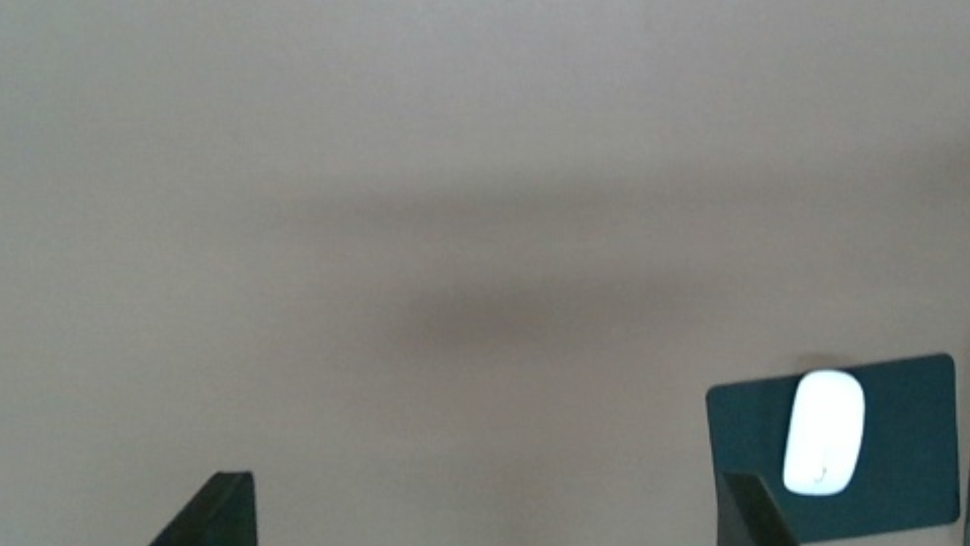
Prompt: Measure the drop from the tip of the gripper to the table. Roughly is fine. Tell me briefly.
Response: The fingertips are 454 mm off the table.

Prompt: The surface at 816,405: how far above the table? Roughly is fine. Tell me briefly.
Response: Relative to the table, the height of the surface at 816,405 is 17 mm.

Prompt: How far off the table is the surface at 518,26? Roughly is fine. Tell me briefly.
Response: The surface at 518,26 is 0 mm above the table.

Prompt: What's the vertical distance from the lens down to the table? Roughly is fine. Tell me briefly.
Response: The lens's height over the table is 599 mm.

